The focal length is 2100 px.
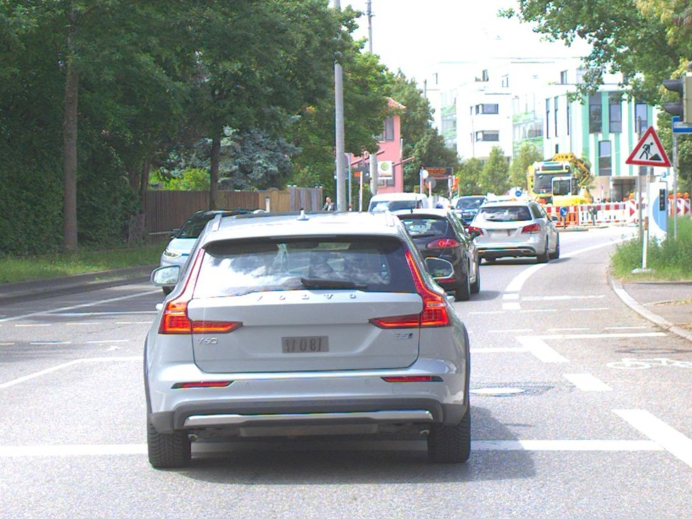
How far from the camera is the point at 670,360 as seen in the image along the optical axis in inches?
785

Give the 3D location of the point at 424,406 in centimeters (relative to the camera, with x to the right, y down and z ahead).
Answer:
(41, 77, 1110)

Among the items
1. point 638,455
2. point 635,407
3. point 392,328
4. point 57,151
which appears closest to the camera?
point 392,328

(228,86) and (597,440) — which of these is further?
(228,86)

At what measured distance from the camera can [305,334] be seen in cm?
1112

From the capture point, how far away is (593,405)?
1568cm

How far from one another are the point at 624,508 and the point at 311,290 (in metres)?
1.98

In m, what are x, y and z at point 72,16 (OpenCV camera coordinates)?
(-5.68, -5.01, 43.46)

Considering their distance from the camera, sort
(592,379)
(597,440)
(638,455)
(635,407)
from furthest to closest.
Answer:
1. (592,379)
2. (635,407)
3. (597,440)
4. (638,455)

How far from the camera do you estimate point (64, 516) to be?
10.5 m

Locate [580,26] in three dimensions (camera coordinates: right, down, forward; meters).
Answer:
(4.20, -4.14, 37.70)

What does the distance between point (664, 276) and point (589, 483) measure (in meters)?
24.5

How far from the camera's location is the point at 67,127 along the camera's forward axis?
52.5 m

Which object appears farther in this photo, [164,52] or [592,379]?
[164,52]

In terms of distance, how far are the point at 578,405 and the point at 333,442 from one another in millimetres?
4622

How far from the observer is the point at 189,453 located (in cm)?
1158

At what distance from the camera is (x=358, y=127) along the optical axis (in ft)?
251

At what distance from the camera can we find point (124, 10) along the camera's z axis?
154 feet

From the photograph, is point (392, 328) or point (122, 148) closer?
point (392, 328)

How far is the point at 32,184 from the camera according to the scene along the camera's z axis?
53.3m

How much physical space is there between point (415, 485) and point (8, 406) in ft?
20.0

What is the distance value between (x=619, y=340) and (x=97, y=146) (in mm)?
33130

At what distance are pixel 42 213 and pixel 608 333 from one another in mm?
31530
